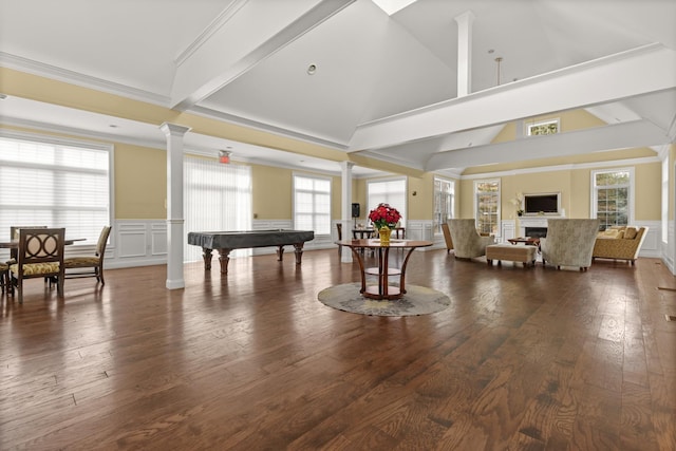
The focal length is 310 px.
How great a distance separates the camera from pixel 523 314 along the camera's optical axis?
3.31 meters

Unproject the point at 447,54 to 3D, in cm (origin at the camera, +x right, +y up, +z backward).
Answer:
(198, 310, -568)

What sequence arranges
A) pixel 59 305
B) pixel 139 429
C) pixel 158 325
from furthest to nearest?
pixel 59 305, pixel 158 325, pixel 139 429

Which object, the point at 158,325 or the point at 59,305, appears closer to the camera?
the point at 158,325

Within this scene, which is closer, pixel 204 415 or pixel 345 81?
pixel 204 415

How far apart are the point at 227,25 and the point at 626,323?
494 centimetres

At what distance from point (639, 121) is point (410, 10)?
529 centimetres

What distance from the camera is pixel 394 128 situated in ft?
20.2

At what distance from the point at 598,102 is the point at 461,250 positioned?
4.44m

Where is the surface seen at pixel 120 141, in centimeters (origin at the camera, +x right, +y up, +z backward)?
(-431, 168, -621)

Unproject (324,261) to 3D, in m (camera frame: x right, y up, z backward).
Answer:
(-0.31, -0.84, -7.32)

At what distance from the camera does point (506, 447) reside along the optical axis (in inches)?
53.1

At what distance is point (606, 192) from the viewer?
9602mm

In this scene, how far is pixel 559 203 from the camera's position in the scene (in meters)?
10.2

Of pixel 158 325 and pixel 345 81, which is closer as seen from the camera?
pixel 158 325

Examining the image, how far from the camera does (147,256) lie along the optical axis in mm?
6680

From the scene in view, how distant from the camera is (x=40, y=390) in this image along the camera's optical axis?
1806mm

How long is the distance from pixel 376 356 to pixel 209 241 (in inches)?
151

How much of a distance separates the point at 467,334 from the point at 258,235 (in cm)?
400

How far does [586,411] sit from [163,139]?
7.30 meters

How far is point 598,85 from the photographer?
3828 mm

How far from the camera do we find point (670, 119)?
522cm

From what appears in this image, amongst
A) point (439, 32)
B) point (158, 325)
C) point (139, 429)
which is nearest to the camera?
point (139, 429)
